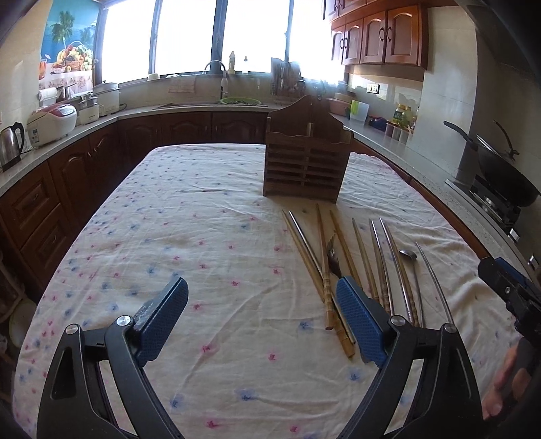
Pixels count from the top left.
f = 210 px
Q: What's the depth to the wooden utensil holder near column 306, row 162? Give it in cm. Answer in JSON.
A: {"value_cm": 33.4}
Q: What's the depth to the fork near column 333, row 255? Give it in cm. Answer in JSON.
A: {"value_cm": 26.1}
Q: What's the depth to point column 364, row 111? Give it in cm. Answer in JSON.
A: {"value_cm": 110.9}
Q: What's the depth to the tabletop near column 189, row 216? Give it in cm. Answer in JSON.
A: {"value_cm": 30.2}
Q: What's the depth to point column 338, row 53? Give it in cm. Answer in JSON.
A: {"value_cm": 127.3}
